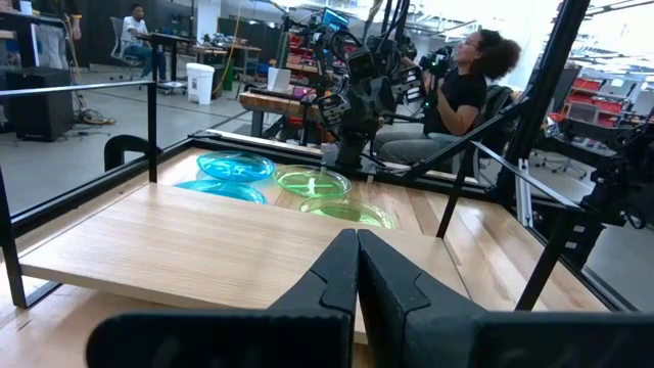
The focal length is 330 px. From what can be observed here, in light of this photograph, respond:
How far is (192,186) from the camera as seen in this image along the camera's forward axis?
54.4cm

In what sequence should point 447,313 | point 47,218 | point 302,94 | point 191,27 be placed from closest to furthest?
point 447,313 → point 47,218 → point 302,94 → point 191,27

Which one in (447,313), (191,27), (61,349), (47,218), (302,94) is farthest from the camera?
(191,27)

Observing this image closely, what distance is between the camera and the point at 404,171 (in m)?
0.762

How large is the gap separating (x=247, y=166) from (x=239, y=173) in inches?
1.33

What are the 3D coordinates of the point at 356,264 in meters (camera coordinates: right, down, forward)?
(0.006, 0.018, 0.077)

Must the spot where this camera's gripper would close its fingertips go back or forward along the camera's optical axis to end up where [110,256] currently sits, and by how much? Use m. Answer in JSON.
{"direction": "forward", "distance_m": 0.192}

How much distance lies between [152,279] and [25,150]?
3.297 m

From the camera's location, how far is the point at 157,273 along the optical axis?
292mm

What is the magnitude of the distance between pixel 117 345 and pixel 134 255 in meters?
0.322

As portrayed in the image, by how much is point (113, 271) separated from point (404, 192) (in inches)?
22.27

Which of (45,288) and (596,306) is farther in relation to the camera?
(596,306)

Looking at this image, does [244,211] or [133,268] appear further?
[244,211]

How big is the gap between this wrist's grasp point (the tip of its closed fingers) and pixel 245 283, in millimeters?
222

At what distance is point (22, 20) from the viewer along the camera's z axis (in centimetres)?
294.4

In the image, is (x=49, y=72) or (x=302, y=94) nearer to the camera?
(x=302, y=94)

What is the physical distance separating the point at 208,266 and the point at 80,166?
2.891 metres

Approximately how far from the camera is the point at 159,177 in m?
0.585

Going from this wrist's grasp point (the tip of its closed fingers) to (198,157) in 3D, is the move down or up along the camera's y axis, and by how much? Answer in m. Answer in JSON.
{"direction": "up", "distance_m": 0.078}

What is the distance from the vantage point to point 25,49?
302.3 centimetres

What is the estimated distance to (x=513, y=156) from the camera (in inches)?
29.11

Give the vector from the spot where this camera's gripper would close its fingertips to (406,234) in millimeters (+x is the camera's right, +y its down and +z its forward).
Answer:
(92, 45, 330)

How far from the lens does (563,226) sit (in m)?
0.315

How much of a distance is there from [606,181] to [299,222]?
757 millimetres

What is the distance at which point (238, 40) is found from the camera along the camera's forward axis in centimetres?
433.1

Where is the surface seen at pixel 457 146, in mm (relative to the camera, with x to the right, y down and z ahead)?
(273, -85, 705)

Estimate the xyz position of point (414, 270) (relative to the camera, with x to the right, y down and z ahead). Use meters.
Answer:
(0.019, 0.019, 0.074)
